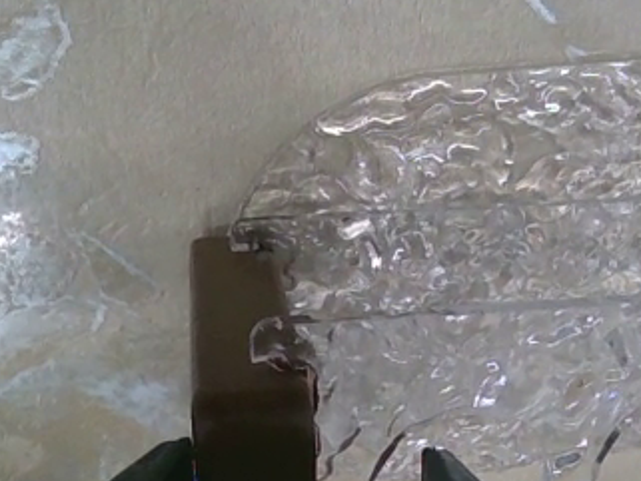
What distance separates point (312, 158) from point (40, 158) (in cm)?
6.1

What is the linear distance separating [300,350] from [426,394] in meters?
0.02

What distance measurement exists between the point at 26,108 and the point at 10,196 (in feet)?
0.07

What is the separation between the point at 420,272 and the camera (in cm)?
20.2

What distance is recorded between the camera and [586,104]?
193 millimetres

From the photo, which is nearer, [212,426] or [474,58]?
[212,426]

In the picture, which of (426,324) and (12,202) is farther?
(12,202)

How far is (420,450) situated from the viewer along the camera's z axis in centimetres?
13.6

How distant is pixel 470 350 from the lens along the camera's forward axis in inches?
5.11

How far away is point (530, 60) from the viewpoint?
0.616ft

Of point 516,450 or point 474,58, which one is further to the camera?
point 474,58

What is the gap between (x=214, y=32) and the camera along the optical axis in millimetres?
175

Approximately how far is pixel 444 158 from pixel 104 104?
0.261 ft

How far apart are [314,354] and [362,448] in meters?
0.02

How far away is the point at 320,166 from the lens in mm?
189

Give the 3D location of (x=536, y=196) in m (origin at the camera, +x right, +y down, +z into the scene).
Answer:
(0.055, -0.011, 0.199)

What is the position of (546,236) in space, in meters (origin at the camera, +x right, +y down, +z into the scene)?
(0.059, -0.001, 0.204)

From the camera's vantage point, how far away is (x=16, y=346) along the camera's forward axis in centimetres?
19.5

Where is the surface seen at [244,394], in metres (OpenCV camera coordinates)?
(-0.012, 0.024, 0.118)

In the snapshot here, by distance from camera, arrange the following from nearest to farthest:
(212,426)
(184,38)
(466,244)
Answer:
(212,426) → (184,38) → (466,244)

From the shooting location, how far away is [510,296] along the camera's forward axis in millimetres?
209

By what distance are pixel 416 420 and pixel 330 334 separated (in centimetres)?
2.3

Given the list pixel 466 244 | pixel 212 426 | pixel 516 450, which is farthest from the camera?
pixel 466 244
